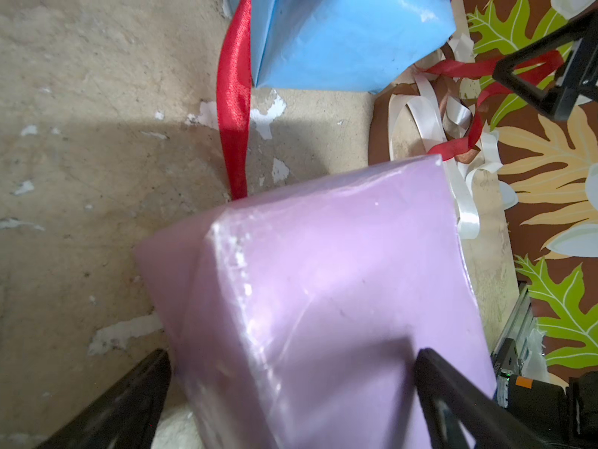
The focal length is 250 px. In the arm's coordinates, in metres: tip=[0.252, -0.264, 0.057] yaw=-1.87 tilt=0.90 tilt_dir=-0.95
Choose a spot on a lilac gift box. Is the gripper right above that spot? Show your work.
Lilac gift box: at (306, 284)
Going straight down, the gripper lands at: (295, 364)
Error right in the image ≈ -0.016 m (measured in the arm's xy plane; from this camera angle, the point appears right of the landing spot)
Error up in the image ≈ 0.029 m
Image right, in the arm's axes = (cos(yaw), sin(yaw)) = (cos(-1.87), sin(-1.87)) = (-0.295, -0.956)
Image up, in the arm's axes = (-sin(yaw), cos(yaw)) = (0.956, -0.295)
Move = error right * image right + error up * image up = -0.016 * (-0.295, -0.956) + 0.029 * (0.956, -0.295) = (0.032, 0.007) m
New position = tip + move = (0.252, -0.264) + (0.032, 0.007) = (0.284, -0.257) m
Length of the move = sqrt(0.032^2 + 0.007^2) = 0.033 m
Lined up (within 0.02 m)? 0.033 >= 0.02, so no
